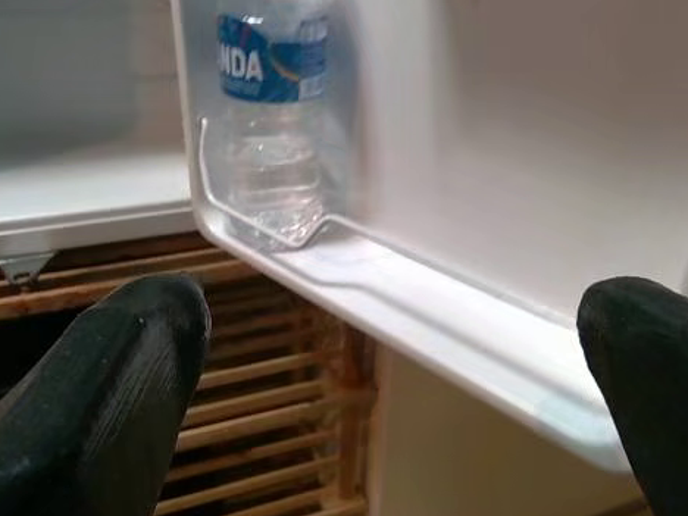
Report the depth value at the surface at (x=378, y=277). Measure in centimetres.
35.4
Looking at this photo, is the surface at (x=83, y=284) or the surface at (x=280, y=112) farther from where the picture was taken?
surface at (x=83, y=284)
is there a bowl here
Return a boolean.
false
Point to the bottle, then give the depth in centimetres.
(x=274, y=75), 31.3 centimeters
